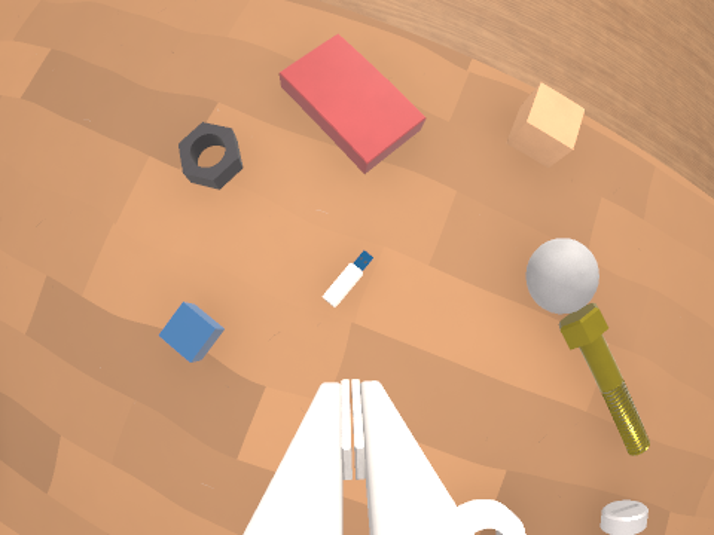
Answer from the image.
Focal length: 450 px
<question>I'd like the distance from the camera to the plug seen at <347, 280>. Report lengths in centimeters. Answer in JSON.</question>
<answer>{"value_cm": 28.1}</answer>
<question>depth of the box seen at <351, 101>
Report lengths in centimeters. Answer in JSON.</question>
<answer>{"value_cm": 28.9}</answer>
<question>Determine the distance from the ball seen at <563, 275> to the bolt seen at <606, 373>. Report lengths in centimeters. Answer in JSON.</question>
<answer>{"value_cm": 8.5}</answer>
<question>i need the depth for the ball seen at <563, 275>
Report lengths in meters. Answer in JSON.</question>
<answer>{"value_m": 0.257}</answer>
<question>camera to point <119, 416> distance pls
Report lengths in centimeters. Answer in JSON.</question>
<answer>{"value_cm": 26.9}</answer>
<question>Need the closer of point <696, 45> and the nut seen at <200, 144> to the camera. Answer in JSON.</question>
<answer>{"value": "nut seen at <200, 144>"}</answer>
